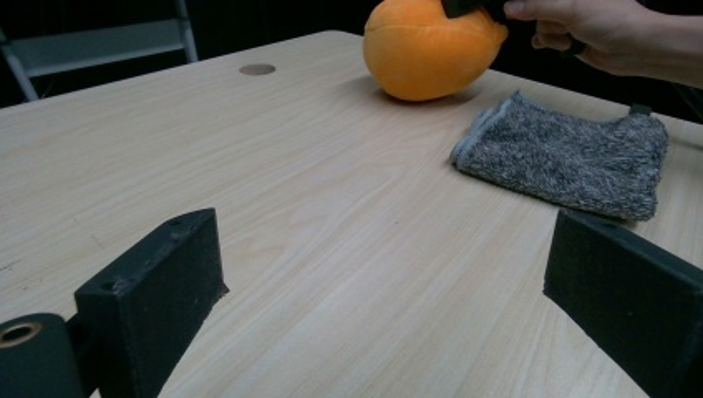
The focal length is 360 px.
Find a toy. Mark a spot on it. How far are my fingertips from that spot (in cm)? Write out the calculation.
Where the fingertips would meet: pixel (382, 223), depth ≈ 11.4 cm
Toy: pixel (431, 48), depth ≈ 36.3 cm
Ahead = object depth − fingertip depth = 36.3 − 11.4 = 24.9 cm
Right of the fingertips ≈ 7.2 cm
Down from the fingertips ≈ -16.0 cm
Total distance = √(ahead² + right² + down²) = √(24.9² + 7.2² + (-16.0)²) = 30.5 cm
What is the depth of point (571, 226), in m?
0.086
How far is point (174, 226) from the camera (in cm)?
7.9
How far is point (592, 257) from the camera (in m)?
0.080
